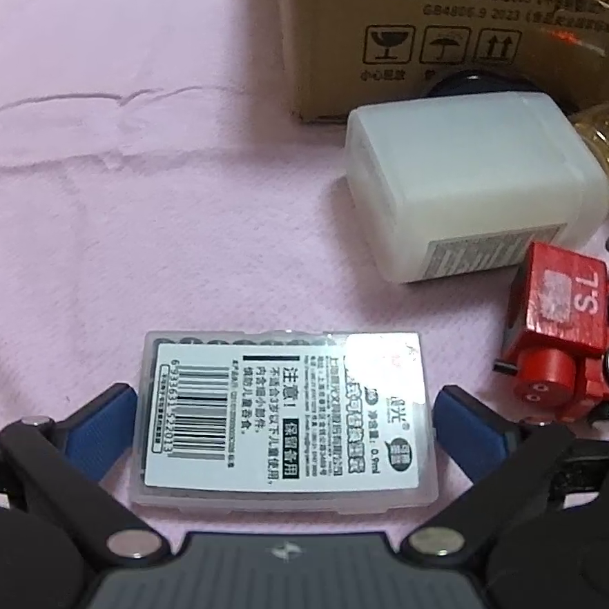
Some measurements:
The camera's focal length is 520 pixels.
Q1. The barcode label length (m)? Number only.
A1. 0.08

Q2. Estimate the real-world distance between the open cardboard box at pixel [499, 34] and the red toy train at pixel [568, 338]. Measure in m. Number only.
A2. 0.13

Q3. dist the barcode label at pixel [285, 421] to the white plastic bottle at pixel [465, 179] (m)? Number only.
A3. 0.09

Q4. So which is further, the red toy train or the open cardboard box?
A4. open cardboard box

